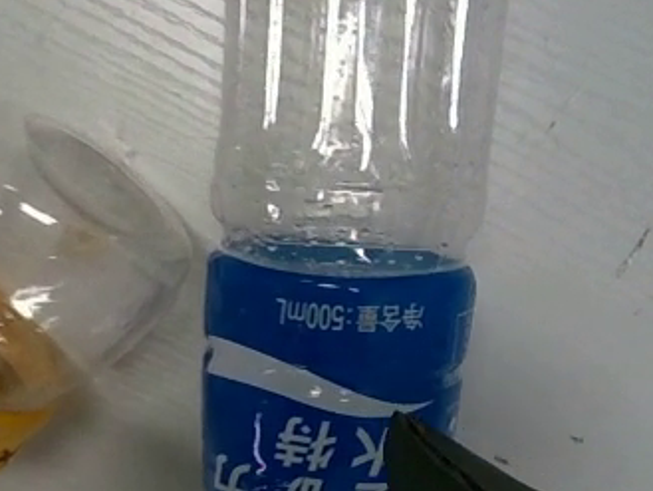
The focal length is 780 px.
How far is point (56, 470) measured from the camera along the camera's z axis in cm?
23.0

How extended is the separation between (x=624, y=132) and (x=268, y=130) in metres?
0.10

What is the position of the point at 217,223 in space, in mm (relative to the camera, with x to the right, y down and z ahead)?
(-32, -6, 225)

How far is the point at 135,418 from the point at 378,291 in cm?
10.2

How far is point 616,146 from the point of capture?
0.744 feet

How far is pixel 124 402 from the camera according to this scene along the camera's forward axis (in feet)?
0.75

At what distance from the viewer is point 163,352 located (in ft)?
0.75

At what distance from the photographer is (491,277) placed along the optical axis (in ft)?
0.75

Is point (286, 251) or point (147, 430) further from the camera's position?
point (147, 430)

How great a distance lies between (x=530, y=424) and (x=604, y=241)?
5.5 centimetres

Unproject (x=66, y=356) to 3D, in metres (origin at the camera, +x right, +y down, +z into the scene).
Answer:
(-0.068, 0.029, 0.196)

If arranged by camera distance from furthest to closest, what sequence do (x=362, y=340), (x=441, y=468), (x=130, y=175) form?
(x=130, y=175) > (x=362, y=340) > (x=441, y=468)

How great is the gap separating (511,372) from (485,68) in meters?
0.09

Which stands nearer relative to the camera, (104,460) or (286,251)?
(286,251)

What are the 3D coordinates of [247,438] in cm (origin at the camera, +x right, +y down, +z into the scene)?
(-1.8, 4.4, 17.3)

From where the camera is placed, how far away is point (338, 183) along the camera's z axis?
0.740ft

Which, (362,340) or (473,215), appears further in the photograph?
(473,215)

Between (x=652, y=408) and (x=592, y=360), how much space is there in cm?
2.2

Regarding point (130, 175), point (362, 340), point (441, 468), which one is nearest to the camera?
point (441, 468)

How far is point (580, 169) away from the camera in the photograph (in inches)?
8.94

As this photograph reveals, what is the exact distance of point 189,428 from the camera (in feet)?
0.76

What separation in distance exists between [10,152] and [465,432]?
0.489ft

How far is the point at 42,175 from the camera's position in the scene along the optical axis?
0.18m
